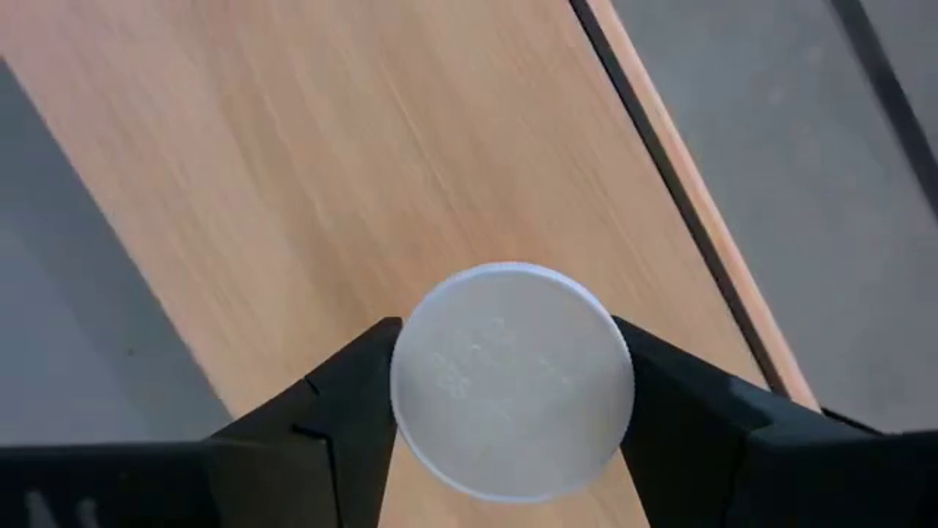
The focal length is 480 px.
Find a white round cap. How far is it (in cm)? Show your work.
Pixel: (513, 382)
Opposite edges: (392, 382), (632, 382)
Apparent size = 632 - 392 = 240 px
Physical size ~ 4.3 cm
Distance from the camera = focal length * physical size / apparent size = 480 * 4.3 / 240 = 8.6 cm
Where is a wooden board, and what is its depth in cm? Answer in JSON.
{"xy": [330, 148], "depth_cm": 18.2}
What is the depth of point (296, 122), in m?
0.180
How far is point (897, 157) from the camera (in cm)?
114.1
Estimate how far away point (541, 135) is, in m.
0.191
